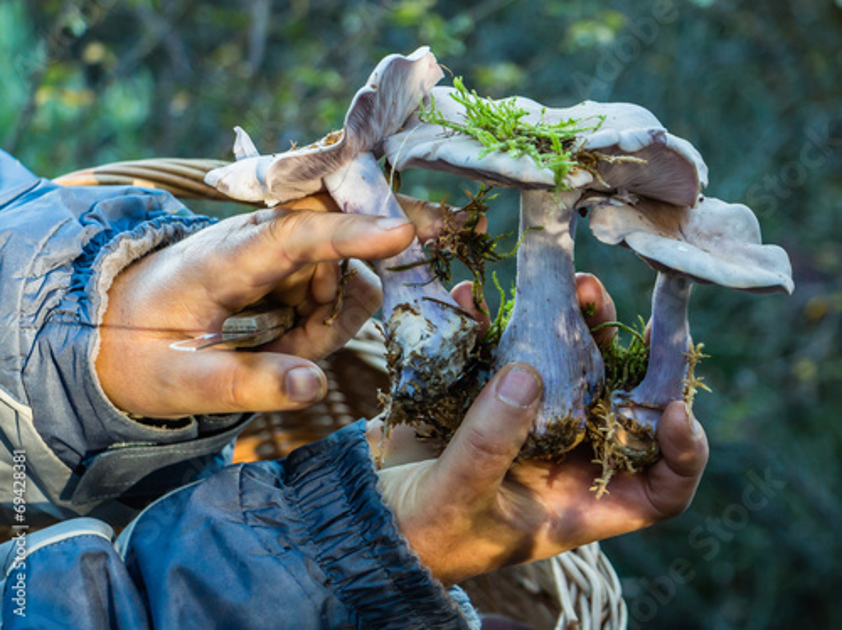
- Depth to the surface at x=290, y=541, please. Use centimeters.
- 43.1 centimeters.
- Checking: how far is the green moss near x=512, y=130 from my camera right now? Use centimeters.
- 40.4 centimeters.
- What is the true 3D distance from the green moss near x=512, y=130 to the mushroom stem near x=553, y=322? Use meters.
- 0.074 meters.
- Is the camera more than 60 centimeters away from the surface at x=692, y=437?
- No.
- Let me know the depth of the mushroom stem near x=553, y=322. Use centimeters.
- 43.2 centimeters.
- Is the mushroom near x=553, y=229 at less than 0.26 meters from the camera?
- No.
